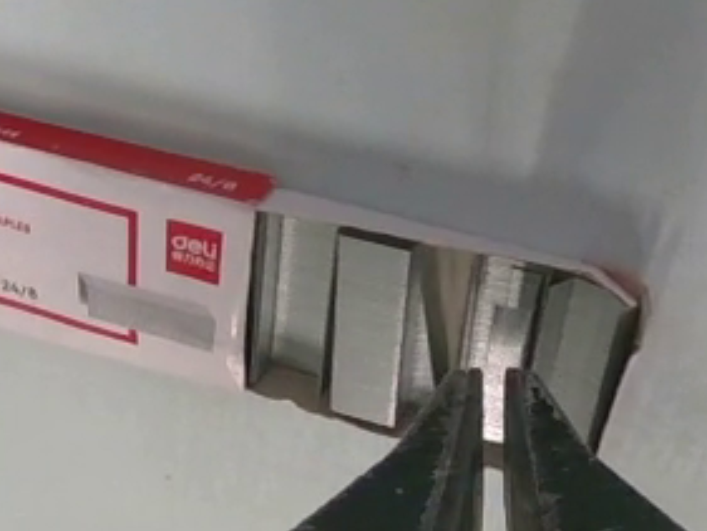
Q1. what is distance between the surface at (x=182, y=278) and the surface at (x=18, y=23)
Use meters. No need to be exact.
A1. 0.05m

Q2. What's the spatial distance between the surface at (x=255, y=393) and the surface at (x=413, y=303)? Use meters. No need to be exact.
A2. 0.05m

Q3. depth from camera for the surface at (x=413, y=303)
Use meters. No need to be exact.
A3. 0.16m

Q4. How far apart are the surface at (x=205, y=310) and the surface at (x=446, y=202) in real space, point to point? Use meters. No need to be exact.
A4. 0.04m

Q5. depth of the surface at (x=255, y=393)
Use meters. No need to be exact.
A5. 0.19m

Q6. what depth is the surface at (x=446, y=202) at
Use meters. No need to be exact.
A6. 0.16m

